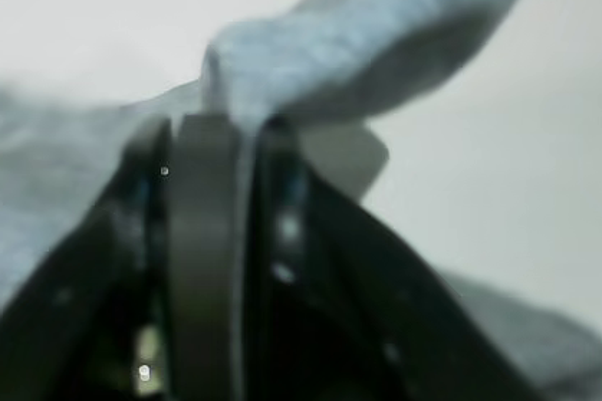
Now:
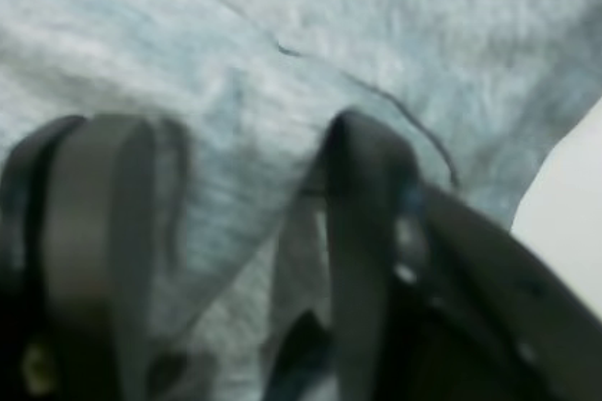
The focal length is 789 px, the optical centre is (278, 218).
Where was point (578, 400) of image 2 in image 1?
on the gripper
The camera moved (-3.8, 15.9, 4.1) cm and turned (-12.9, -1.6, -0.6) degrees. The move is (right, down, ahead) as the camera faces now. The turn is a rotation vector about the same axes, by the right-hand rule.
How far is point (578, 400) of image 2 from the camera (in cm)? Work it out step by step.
In image 1: it moves with the camera, so can't triangulate
Depth by eye ≈ 6.3 cm
